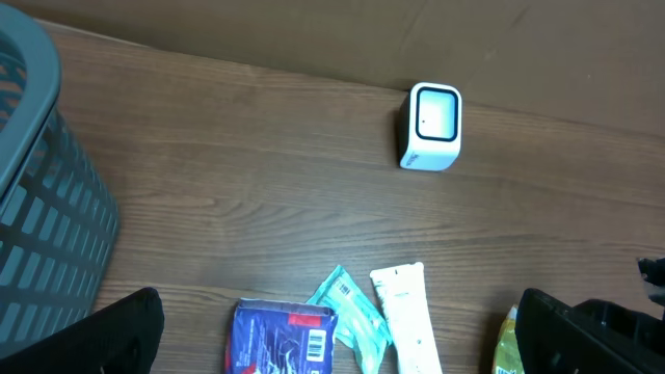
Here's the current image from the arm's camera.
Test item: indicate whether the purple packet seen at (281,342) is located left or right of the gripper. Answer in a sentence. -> To line up with the purple packet seen at (281,342), the gripper must shift left.
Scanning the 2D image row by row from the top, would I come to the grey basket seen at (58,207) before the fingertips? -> Yes.
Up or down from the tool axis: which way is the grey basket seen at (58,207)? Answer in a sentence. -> For pointing at the grey basket seen at (58,207), the required vertical shift in the gripper's frame is down.
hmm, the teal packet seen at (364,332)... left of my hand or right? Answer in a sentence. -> To line up with the teal packet seen at (364,332), the gripper must shift right.
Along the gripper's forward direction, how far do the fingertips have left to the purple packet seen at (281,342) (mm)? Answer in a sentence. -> Along the tool axis, the purple packet seen at (281,342) sits beyond the tool tip by 192 mm.
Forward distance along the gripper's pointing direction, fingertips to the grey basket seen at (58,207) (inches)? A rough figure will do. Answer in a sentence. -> The forward offset of the grey basket seen at (58,207) from the gripper's fingertips along the tool axis is 7 in.
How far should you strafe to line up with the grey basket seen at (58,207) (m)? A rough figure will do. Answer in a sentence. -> For the fingers to line up with the grey basket seen at (58,207), the hand should shift 0.23 m left.
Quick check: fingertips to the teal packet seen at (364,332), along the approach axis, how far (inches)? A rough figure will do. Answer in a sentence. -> Counting only the direction the gripper points, the teal packet seen at (364,332) is ahead of the jaw tips by 9 in.
